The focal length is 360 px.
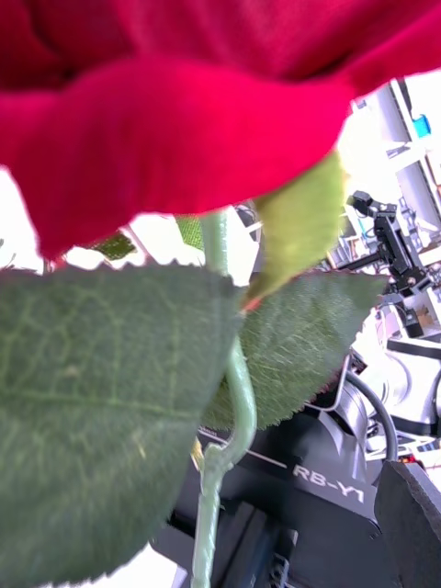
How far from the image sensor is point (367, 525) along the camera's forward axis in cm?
13.8

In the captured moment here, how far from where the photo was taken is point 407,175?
4.26m

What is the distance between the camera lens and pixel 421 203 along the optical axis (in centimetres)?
425.0

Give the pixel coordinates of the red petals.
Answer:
(183, 110)

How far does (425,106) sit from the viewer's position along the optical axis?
13.216 ft

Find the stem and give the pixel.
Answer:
(243,404)
